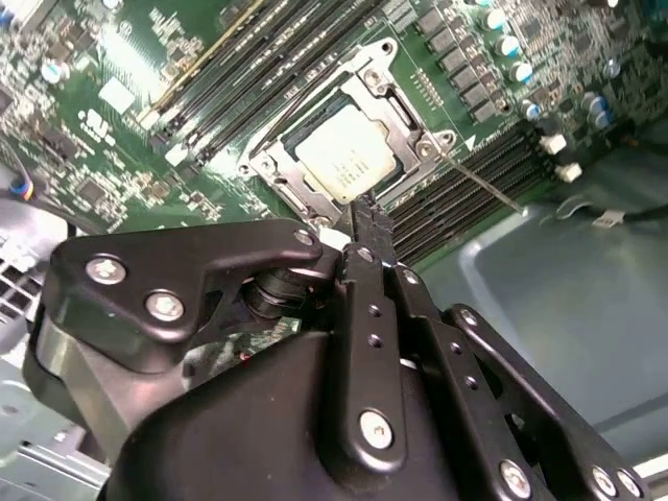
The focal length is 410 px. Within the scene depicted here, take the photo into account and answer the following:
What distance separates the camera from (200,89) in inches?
7.81

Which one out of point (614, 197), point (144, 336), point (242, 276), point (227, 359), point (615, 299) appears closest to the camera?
point (144, 336)

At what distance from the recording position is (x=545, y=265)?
0.21 meters

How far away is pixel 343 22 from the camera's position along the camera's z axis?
18.7 cm

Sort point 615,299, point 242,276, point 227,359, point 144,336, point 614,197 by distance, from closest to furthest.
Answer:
point 144,336 → point 242,276 → point 615,299 → point 614,197 → point 227,359

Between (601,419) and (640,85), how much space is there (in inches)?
6.61

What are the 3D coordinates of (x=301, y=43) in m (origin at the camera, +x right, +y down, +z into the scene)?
(-0.015, -0.095, 0.190)

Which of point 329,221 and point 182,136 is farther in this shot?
point 329,221

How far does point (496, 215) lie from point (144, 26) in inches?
8.16

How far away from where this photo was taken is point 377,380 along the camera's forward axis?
73 mm

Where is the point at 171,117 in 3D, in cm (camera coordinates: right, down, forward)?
(-7.9, -6.4, 20.0)

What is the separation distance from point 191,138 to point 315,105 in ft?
0.21

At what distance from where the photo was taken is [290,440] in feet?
0.21

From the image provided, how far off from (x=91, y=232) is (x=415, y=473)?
22.7cm

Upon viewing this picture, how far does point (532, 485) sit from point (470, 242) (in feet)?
0.64

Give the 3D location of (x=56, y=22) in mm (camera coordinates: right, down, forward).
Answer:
(-124, -102, 184)

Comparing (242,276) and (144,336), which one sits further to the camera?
(242,276)

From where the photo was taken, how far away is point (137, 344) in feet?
0.21

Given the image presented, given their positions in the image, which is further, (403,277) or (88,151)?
(88,151)

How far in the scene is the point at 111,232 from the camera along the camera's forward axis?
9.47 inches

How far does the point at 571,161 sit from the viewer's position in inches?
8.32

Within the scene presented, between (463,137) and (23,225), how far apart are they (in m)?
0.27

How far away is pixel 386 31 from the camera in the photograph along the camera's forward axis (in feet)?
0.63
